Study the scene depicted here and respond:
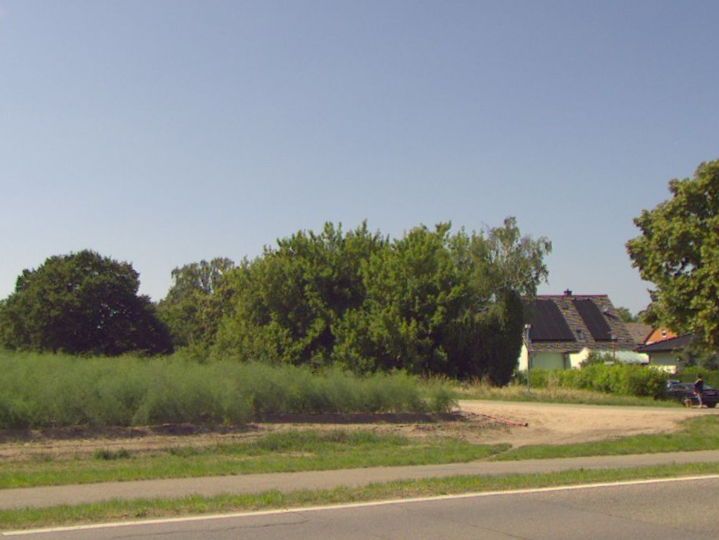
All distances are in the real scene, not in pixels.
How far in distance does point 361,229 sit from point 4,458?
56.9 meters

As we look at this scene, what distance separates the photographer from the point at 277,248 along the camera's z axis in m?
68.3

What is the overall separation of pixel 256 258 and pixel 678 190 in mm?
40959

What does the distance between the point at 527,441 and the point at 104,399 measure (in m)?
9.92

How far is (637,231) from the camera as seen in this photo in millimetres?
32282

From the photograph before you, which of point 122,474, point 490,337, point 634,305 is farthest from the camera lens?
point 490,337

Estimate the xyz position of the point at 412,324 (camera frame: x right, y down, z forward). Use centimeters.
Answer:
(365, 375, 6059)

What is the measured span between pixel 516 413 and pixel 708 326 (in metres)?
6.49

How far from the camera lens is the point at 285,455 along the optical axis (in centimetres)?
1638

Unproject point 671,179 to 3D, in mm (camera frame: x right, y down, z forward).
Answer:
(10831, -2957, 32153)

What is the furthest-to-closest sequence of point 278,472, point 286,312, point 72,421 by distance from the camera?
point 286,312, point 72,421, point 278,472

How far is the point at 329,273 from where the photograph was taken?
65787 mm

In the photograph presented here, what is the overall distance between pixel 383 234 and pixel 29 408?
56.0 metres

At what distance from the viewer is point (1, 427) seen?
55.5 ft

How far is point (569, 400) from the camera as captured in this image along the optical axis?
37.2m

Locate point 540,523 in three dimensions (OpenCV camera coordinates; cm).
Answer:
(165, 225, 787)

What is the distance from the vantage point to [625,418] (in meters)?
27.9

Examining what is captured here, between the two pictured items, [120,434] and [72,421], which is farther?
[72,421]

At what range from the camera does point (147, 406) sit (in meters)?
19.0

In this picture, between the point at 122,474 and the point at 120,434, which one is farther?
the point at 120,434

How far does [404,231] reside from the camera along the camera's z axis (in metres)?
63.7

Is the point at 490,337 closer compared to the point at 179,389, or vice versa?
the point at 179,389

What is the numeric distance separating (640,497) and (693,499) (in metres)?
0.53
